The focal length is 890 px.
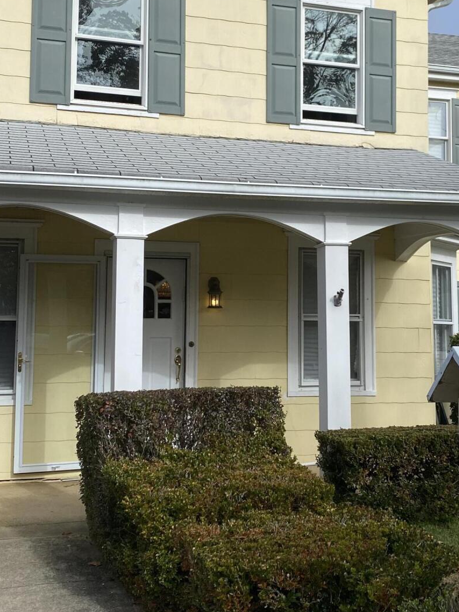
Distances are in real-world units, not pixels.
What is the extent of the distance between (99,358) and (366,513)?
18.2ft

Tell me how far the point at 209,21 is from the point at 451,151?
5657 millimetres

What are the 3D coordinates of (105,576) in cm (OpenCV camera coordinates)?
(-83, 180, 614)

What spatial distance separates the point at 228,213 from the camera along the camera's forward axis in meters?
8.52

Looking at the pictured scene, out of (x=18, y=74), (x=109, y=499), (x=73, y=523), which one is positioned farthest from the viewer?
(x=18, y=74)

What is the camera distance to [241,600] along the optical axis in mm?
3765

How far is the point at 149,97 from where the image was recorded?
9.75 m

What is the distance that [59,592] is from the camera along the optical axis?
19.0ft

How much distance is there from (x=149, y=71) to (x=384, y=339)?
416 cm

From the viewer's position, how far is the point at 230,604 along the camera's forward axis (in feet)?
12.3

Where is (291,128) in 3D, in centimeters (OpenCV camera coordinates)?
(73, -208, 1023)

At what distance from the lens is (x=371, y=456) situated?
289 inches

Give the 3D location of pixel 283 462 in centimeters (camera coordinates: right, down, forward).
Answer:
(38, 108, 622)

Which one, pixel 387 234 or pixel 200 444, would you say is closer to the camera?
pixel 200 444

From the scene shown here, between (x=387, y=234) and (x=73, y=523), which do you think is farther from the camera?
(x=387, y=234)

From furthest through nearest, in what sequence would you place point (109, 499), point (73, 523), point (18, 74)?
point (18, 74) > point (73, 523) > point (109, 499)

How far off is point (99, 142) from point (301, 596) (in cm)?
616

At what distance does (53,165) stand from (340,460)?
3.54m

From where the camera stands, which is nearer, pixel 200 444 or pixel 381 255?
pixel 200 444

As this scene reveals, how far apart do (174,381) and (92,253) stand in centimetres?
172

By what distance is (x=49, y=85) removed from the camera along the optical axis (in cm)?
942

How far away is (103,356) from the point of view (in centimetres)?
984

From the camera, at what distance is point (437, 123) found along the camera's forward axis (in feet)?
46.6
